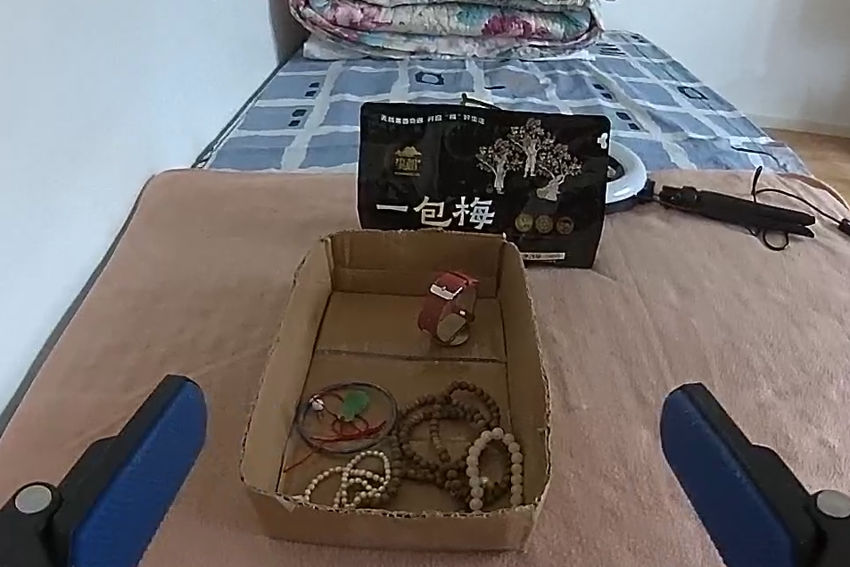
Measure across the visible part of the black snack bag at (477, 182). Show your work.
Actual size ≈ 23.1 cm
Edge pixels: (358, 172), (604, 193)
Apparent size = √((604 - 358)² + (193 - 172)²) = 247 px
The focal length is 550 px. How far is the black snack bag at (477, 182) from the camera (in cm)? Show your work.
Depth = focal length × actual size / apparent size = 550 × 23.1 / 247 = 51.4 cm
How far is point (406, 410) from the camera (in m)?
0.376
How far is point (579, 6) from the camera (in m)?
1.151
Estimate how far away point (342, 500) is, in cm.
30.8
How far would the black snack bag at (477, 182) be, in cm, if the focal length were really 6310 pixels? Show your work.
Depth = focal length × actual size / apparent size = 6310 × 23.1 / 247 = 590.1 cm
